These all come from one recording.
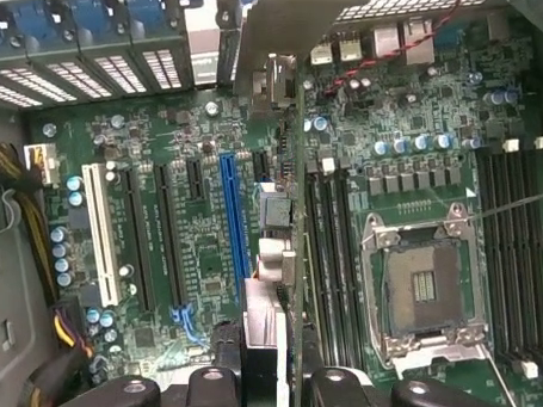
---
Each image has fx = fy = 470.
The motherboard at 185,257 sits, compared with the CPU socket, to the left in the photo.
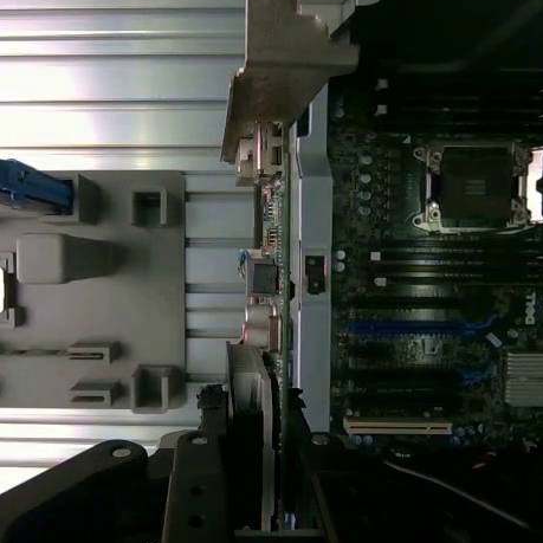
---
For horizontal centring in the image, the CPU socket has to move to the left.
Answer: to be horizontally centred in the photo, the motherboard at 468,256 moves left.
